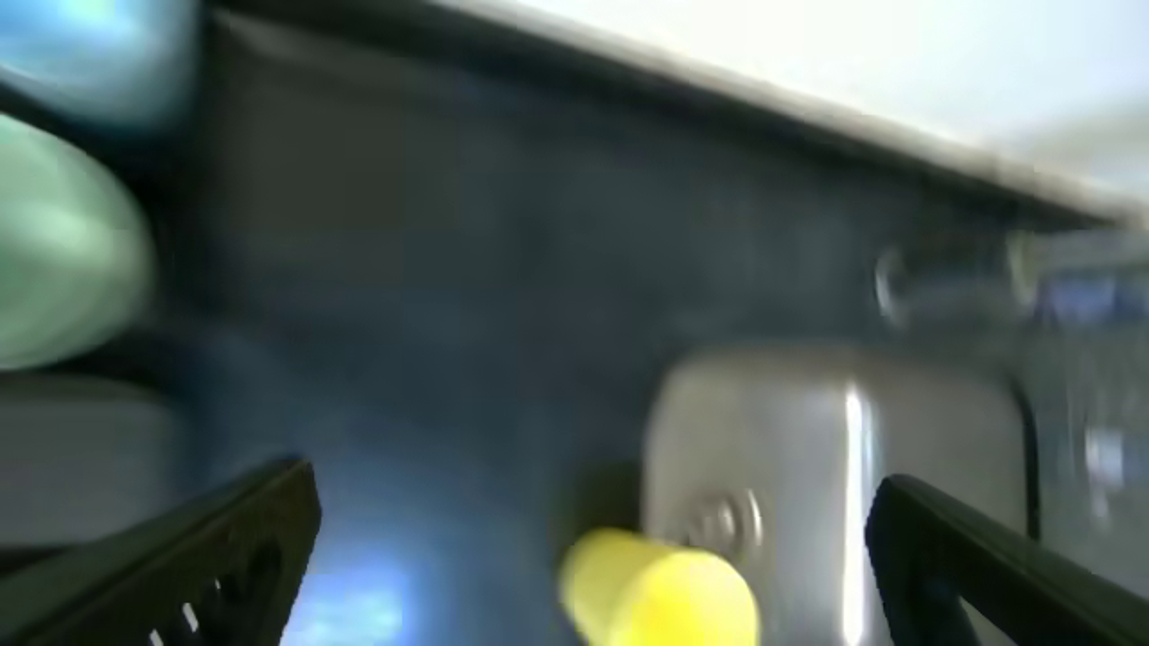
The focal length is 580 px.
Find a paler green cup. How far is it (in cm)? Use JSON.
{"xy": [74, 235], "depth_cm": 20.8}
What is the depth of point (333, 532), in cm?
27.5
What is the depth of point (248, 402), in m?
0.263
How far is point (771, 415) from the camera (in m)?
0.410
